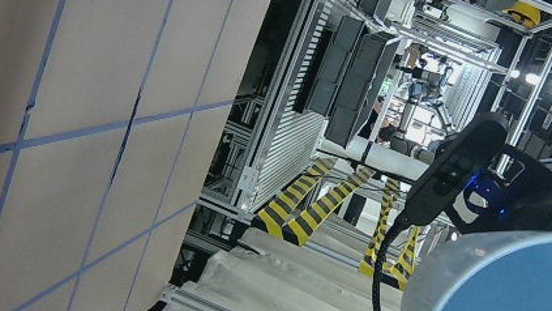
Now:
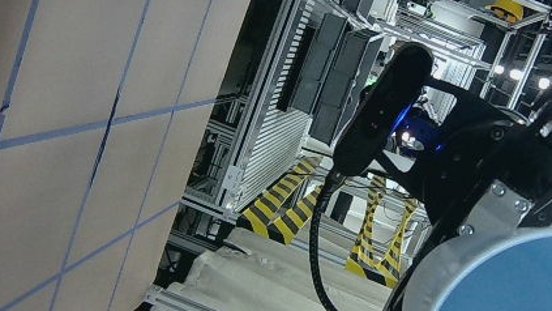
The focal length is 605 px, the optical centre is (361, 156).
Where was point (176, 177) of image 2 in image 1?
[194, 177]
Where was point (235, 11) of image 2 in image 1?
[255, 13]
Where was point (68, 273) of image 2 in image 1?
[87, 271]
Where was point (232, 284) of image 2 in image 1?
[246, 284]
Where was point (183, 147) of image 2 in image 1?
[201, 147]
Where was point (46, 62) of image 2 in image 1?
[70, 62]
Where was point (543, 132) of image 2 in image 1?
moved
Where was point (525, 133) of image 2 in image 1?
moved
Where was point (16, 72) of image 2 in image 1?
[41, 72]
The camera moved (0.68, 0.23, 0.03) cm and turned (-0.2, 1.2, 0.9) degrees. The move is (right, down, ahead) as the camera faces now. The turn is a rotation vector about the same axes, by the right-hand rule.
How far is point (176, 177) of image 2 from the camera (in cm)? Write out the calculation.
Same point in image 1: (194, 177)
Lens distortion: small
Without the rotation = (194, 177) rotated by (0.2, -1.2, -0.9) degrees = (181, 178)
Disparity in x = 181 - 176 = 5 px, too small to triangulate
Depth by eye ≈ 127.6 cm
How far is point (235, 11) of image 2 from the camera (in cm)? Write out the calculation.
Same point in image 1: (255, 13)
Lens distortion: small
Without the rotation = (255, 13) rotated by (0.2, -1.2, -0.9) degrees = (240, 12)
Disparity in x = 240 - 235 = 5 px, too small to triangulate
Depth by eye ≈ 120.9 cm
